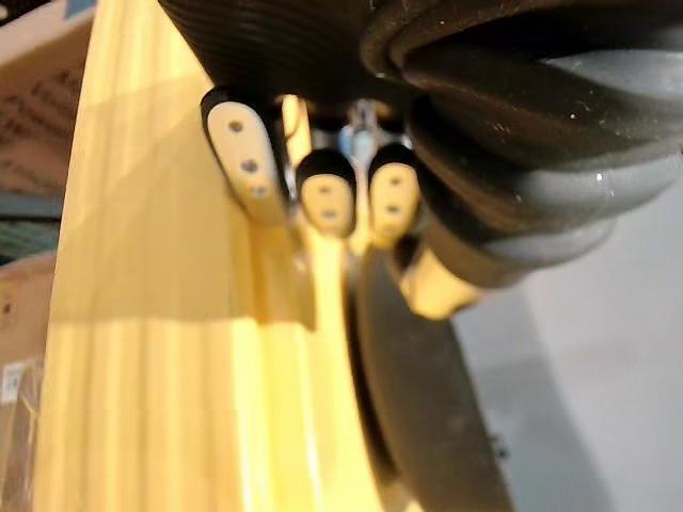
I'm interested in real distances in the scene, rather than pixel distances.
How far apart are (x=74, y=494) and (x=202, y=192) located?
72 mm

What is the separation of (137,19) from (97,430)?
5.07 inches

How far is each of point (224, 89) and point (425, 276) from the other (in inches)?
2.42

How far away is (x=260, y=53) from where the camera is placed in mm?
63

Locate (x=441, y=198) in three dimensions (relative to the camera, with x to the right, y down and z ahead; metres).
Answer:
(0.017, -0.013, 0.063)

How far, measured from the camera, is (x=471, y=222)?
59 millimetres

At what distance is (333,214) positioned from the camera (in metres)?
0.092

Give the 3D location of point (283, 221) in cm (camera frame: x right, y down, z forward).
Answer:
(-1.9, -1.3, 9.1)

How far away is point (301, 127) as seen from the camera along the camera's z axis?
109 mm

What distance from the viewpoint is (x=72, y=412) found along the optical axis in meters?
0.073

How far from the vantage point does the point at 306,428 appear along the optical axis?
0.262 ft

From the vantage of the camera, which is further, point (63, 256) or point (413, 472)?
point (413, 472)

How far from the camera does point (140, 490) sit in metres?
0.093

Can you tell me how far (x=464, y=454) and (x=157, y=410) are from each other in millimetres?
98

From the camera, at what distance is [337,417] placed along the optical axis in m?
0.096

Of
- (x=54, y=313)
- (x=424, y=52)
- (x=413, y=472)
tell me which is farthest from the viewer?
(x=413, y=472)

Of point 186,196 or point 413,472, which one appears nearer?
point 186,196

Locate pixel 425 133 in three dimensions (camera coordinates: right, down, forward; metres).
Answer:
(0.014, -0.025, 0.060)

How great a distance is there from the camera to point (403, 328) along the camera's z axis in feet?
0.387

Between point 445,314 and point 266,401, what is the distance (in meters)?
0.060

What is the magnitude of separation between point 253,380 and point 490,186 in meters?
0.086

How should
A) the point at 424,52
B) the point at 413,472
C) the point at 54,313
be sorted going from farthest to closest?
the point at 413,472
the point at 54,313
the point at 424,52
